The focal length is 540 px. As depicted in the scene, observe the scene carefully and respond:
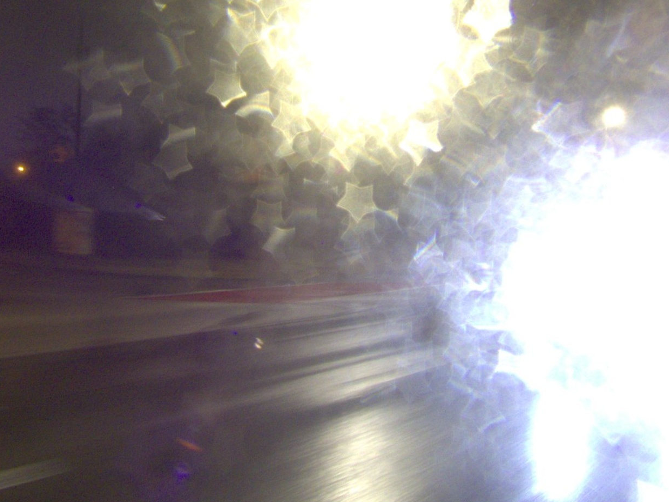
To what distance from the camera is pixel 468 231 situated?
45.5 meters

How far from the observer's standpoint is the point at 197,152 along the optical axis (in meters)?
23.8

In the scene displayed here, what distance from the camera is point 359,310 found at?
11.0 metres

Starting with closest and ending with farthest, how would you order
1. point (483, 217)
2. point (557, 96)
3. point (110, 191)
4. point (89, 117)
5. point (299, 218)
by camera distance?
point (557, 96) < point (110, 191) < point (299, 218) < point (89, 117) < point (483, 217)

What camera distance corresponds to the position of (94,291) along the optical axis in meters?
12.9

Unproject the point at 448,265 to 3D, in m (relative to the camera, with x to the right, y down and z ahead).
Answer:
(4.68, 0.58, 23.13)

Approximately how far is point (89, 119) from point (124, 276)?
88.5 ft

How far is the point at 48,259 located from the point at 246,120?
61.8ft

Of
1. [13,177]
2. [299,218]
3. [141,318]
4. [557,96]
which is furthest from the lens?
[13,177]

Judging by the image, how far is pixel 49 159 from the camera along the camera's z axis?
109ft

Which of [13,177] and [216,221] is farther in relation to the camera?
[13,177]

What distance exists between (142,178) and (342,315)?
16.7 meters

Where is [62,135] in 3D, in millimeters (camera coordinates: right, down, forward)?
(-20825, -8504, 39319)

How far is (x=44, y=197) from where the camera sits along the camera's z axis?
28299mm

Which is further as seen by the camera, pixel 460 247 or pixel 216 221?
pixel 460 247

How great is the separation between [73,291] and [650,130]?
97.2 feet

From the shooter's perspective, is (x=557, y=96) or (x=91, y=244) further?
(x=91, y=244)

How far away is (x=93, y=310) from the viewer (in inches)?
377

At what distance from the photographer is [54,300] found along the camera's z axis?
10.8 metres

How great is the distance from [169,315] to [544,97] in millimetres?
18521

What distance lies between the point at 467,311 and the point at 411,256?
15.4 meters

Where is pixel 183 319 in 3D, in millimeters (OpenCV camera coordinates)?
(-2574, 1115, 9014)

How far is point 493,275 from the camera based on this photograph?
2047 centimetres
